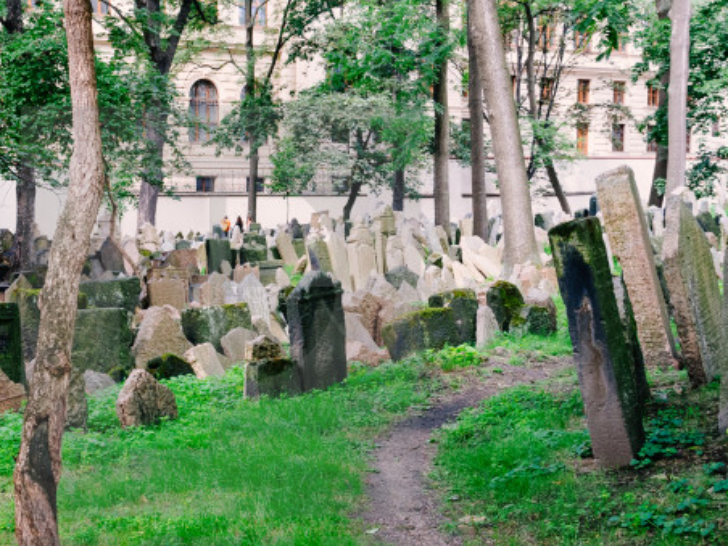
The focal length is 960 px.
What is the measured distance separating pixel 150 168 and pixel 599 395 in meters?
15.1

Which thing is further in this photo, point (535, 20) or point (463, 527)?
point (535, 20)

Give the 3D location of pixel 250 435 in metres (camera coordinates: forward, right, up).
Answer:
(6.75, -0.82, -1.15)

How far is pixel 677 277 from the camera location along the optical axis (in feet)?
22.3

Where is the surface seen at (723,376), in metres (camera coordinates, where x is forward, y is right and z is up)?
(5.76, 1.98, -0.58)

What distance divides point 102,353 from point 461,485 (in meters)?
4.46

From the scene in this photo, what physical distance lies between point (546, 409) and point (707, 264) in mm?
1440

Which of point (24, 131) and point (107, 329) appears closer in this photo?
point (107, 329)

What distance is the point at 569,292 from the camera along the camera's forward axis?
217 inches

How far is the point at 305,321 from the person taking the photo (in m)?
8.40

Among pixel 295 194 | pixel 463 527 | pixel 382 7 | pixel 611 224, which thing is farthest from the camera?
pixel 295 194

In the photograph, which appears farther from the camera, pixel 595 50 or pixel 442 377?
pixel 595 50

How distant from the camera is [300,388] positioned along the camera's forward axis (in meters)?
8.34

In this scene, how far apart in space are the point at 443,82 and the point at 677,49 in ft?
16.5

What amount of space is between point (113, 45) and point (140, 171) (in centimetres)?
267

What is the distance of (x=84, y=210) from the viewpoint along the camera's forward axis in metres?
3.68

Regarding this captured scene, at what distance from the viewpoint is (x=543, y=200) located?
119 ft

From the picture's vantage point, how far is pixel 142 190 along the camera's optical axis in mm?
25355

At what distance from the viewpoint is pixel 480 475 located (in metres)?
5.80

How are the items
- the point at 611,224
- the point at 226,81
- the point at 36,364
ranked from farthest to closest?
the point at 226,81
the point at 611,224
the point at 36,364

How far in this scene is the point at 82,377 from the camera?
7.49 metres

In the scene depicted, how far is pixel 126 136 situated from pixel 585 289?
447 inches

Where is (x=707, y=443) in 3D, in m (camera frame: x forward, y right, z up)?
(5.47, 1.80, -0.92)
